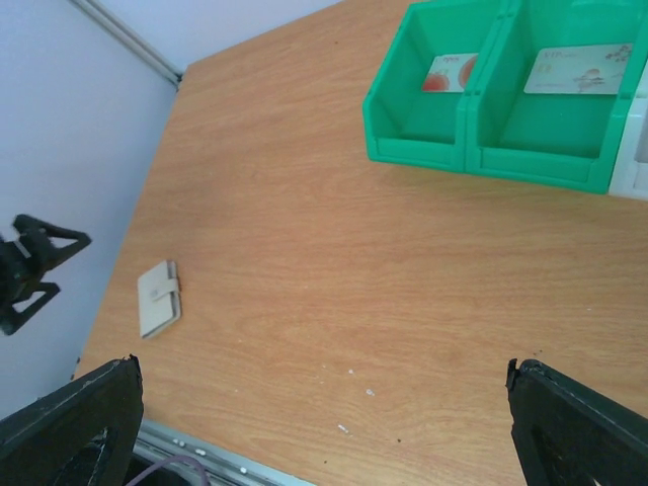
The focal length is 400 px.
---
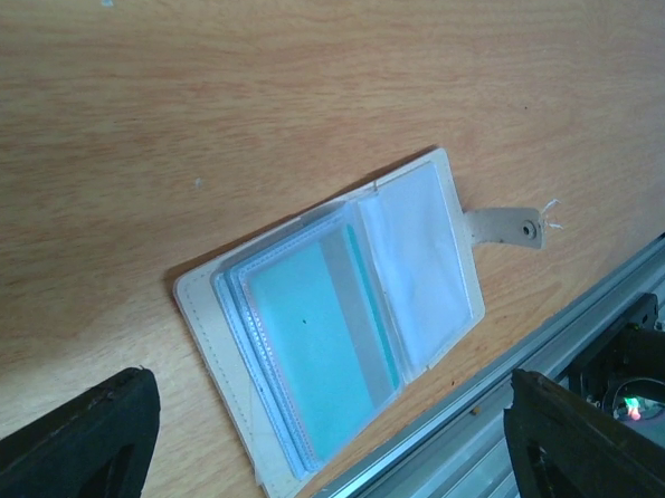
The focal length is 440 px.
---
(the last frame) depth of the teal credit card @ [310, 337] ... 0.175 meters
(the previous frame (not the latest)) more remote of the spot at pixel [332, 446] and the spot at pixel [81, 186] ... The spot at pixel [81, 186]
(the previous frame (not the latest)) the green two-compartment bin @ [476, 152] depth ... 0.377 meters
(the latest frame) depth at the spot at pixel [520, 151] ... 0.291 meters
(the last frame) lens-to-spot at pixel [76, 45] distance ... 0.126 meters
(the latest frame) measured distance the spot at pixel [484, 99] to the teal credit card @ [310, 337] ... 0.182 meters
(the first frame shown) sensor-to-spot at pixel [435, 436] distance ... 0.349 meters
